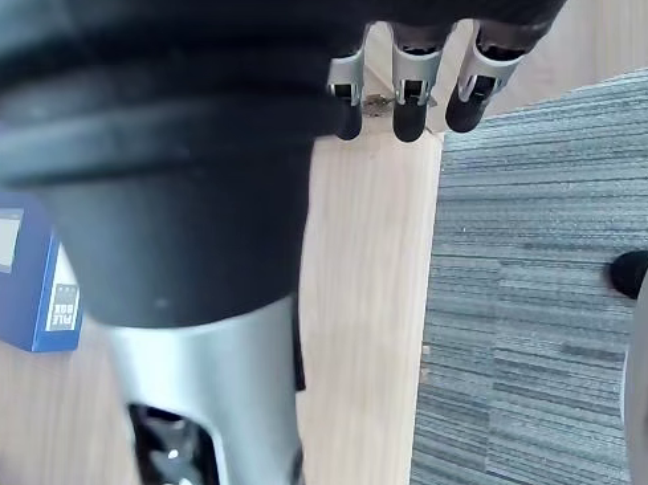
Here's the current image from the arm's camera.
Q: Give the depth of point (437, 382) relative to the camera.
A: 0.632 m
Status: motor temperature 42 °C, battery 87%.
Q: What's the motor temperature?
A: 42 °C
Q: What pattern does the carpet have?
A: It has streaky stripes in shades of grey.
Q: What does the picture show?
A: A black and silver robotic hand is held over a light wooden surface, with a grey floor off to one side.
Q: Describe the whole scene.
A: Black and silver robot hand parts fill much of the view, with three fingertips showing at the top. Below them is a pale wood-grain surface, with a blue file box at the left. Striped grey carpet covers the right side, where a dark object and a pale curved shape are partly visible at the edge.
